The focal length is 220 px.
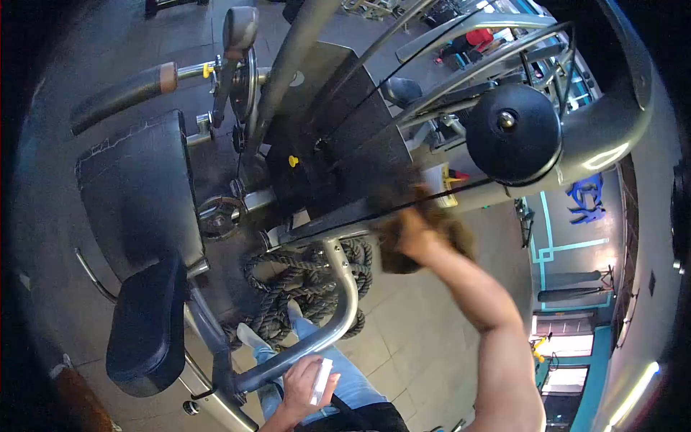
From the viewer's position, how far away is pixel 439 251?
0.329 metres

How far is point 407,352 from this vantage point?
5.282 ft

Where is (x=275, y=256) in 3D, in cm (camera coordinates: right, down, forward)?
(-41.0, 22.9, 117.4)

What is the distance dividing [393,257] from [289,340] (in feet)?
3.212

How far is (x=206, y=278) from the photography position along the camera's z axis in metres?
0.994

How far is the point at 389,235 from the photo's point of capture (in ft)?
1.211

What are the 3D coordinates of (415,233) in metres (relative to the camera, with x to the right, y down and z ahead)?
(0.105, 0.028, 0.342)

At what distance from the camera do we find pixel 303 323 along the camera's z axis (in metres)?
0.990

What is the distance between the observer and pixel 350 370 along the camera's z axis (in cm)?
57.7

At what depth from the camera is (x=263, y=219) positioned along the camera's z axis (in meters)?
1.154

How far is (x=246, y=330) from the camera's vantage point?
99.0 cm

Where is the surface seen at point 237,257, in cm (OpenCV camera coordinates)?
(-62.2, 23.4, 111.1)

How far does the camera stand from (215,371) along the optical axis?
64.9 cm
